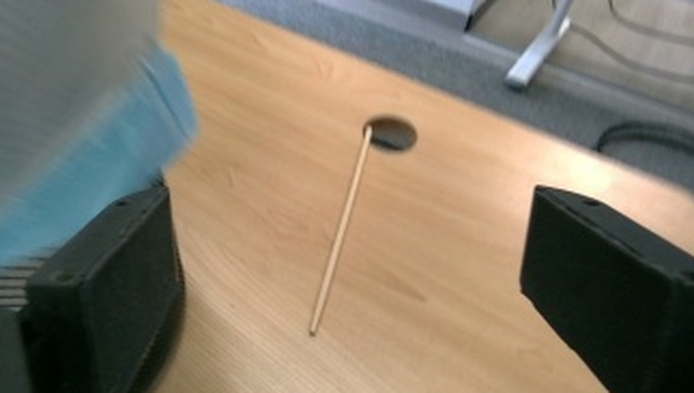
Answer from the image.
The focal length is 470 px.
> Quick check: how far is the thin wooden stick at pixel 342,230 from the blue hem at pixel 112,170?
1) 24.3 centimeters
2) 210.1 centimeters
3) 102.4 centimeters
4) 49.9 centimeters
1
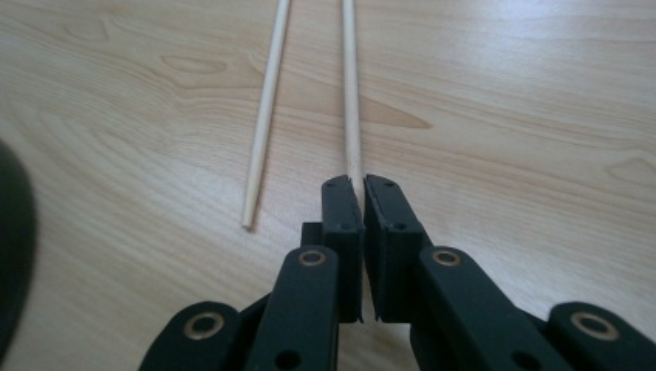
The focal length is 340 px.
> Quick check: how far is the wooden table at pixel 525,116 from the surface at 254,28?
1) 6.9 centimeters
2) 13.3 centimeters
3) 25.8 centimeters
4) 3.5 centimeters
2
